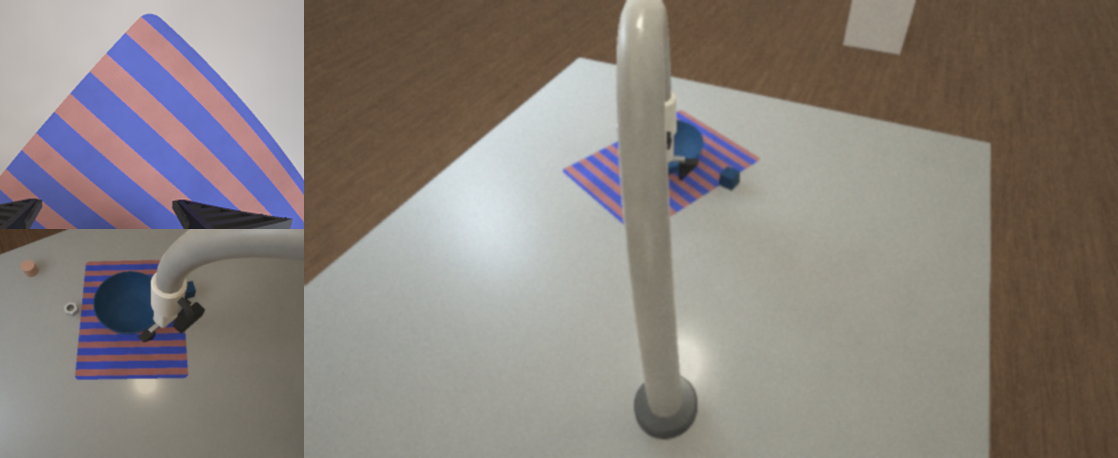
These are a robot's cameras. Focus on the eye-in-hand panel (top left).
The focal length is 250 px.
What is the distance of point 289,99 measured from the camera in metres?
0.20

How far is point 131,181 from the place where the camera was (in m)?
0.17

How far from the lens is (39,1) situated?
15.2 centimetres

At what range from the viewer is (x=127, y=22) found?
6.52 inches

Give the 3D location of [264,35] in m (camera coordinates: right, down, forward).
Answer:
(0.095, -0.062, 0.189)

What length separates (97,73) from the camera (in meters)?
0.16

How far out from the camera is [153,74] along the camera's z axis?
17.2cm

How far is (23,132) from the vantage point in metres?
0.16

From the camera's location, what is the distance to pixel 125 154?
17.1cm

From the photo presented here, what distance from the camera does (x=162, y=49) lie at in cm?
17.2
